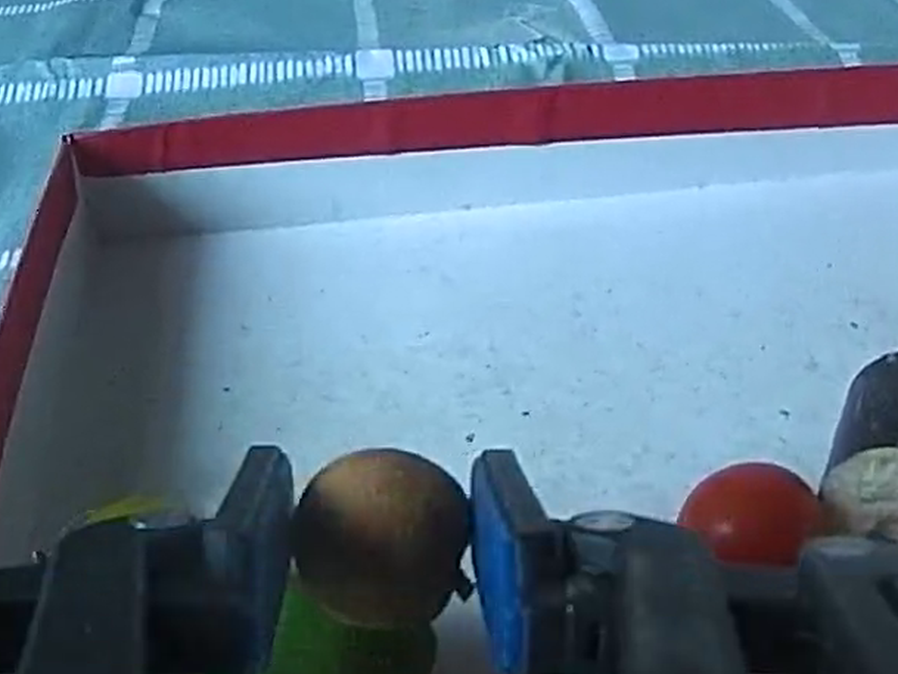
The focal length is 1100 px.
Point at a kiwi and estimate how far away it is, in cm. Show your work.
Position in the image: (381, 519)
Endpoints: (379, 449), (379, 627)
Apparent size = 627 − 449 = 178 px
True size ≈ 2.3 cm
Depth = focal length × true size ÷ apparent size = 1100 × 2.3 ÷ 178 = 14.2 cm
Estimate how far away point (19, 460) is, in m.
0.215
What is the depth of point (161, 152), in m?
0.298
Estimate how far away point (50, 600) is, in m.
0.084
